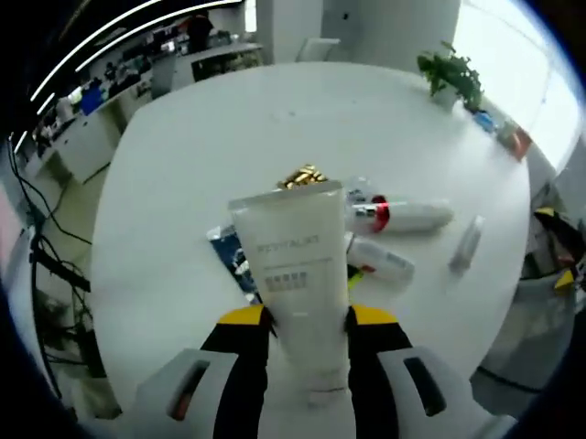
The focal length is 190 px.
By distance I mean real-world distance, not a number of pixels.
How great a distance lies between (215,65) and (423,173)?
3.333 metres

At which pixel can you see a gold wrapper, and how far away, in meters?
(302, 176), 0.284 meters

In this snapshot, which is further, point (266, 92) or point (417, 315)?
point (266, 92)

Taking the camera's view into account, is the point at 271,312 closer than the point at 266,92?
Yes

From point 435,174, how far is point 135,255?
542 mm

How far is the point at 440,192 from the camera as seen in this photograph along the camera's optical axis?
28.7 cm

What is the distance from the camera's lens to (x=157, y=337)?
6.00 inches

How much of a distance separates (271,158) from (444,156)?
1.329 feet

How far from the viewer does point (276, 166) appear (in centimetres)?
30.0

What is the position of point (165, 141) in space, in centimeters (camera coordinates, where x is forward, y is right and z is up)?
(35.4, -31.1, 18.2)

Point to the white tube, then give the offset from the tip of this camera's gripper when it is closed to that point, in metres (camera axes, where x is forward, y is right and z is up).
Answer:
[295, 283], offset (-0.030, 0.001, 0.018)

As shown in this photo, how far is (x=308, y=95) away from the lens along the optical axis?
472 millimetres

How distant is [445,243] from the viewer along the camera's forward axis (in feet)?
0.754

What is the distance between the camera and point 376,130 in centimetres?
38.1

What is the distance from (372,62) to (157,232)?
3166 millimetres

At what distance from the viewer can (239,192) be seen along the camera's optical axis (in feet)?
0.882

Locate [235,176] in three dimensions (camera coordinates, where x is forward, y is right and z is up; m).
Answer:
(0.287, -0.096, 0.065)

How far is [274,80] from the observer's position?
0.560 metres

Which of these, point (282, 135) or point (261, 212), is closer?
point (261, 212)

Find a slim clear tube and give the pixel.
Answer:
(467, 242)
